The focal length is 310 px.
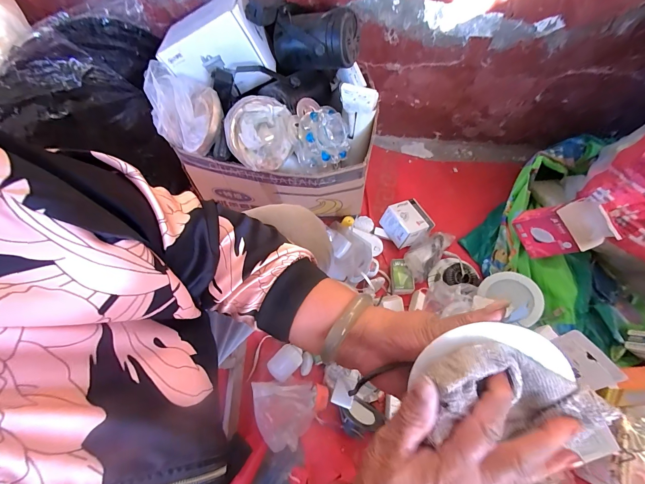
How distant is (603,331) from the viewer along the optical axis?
71.0 centimetres

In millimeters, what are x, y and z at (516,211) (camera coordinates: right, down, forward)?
(479, -75, 755)

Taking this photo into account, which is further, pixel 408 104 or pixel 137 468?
pixel 408 104

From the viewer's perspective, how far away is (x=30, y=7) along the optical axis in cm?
77.1

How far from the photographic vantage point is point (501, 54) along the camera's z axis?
2.294 feet

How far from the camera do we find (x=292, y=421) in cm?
63.2

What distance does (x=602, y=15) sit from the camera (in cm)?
61.3

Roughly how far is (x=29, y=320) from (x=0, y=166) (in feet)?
0.229

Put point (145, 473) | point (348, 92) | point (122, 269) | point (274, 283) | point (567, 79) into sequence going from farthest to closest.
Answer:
point (567, 79)
point (348, 92)
point (274, 283)
point (145, 473)
point (122, 269)

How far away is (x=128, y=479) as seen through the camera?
0.184m

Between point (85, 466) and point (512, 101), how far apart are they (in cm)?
103.1

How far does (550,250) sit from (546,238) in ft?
0.099

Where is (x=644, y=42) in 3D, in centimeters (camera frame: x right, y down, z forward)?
(68.4, -42.4, 65.1)

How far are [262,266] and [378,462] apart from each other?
17.6cm

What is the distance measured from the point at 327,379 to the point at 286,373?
0.321 feet

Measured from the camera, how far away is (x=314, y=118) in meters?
0.616

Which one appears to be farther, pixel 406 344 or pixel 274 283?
pixel 274 283

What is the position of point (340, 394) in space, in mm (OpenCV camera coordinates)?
(18, 154, 310)

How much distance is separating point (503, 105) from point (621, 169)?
32.1cm

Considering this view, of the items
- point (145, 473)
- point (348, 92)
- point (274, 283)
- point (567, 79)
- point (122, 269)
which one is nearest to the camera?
point (122, 269)

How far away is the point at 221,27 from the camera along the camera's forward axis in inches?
22.59

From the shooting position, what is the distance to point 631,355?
0.702m

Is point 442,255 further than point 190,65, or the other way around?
point 442,255
